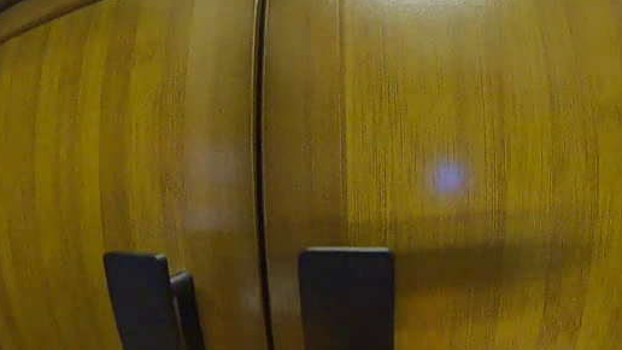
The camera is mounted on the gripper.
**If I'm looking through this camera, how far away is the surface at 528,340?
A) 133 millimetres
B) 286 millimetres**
A

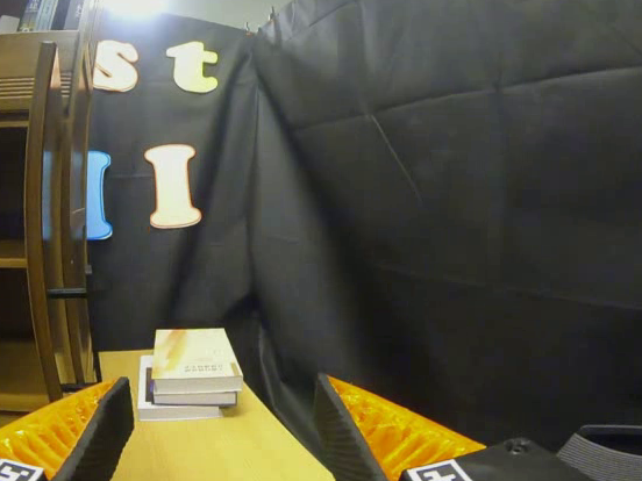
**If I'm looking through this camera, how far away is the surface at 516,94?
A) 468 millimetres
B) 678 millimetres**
A

